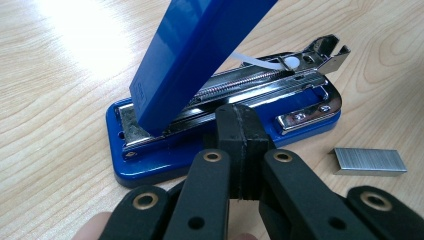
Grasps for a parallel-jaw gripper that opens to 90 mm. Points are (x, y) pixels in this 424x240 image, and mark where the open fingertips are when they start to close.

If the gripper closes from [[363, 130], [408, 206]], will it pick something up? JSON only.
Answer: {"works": true}

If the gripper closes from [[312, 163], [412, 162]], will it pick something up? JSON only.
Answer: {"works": true}

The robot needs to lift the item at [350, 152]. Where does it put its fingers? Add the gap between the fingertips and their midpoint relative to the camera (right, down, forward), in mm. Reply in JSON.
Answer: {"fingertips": [[352, 136], [376, 196]], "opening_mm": 35, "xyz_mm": [84, 25, 118]}

